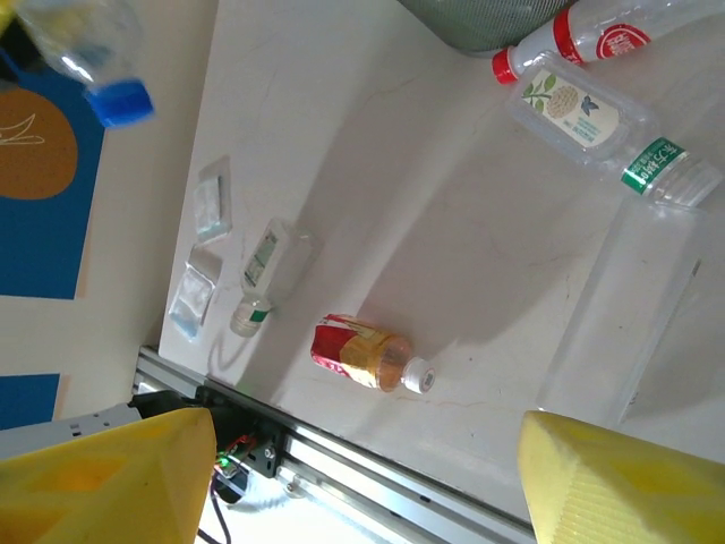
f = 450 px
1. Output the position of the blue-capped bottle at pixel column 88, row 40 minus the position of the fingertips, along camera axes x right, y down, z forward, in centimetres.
(-14.9, -16.0, 14.6)
